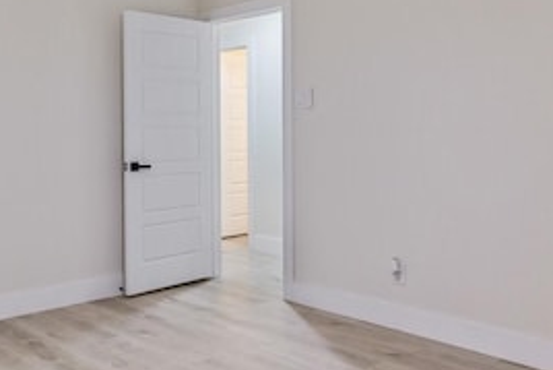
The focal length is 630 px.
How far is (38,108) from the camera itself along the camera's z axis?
4.15m

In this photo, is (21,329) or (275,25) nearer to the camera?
(21,329)

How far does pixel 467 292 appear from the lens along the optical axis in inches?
146

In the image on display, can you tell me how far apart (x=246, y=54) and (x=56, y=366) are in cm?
437

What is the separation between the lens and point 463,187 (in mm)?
3684

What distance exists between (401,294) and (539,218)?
3.18 ft

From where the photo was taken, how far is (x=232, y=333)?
388cm

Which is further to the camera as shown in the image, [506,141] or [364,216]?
[364,216]

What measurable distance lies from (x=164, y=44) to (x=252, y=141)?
211cm

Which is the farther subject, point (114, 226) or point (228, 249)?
point (228, 249)

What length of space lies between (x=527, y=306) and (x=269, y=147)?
359 cm

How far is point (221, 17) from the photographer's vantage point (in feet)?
16.3

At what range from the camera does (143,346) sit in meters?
3.61

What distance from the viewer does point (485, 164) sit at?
3.58m

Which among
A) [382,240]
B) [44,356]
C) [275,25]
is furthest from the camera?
[275,25]

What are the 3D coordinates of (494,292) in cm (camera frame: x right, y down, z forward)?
(115, 56, 361)

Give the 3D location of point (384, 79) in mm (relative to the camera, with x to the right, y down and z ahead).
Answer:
(658, -663, 3977)

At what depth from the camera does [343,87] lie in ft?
13.8

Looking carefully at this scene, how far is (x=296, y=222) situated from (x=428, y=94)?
132cm

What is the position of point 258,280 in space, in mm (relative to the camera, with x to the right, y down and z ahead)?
(-162, 760, 5266)

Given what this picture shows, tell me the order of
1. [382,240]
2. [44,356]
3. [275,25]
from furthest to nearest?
[275,25]
[382,240]
[44,356]

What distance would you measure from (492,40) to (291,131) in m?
1.51

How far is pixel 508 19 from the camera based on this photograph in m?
3.43
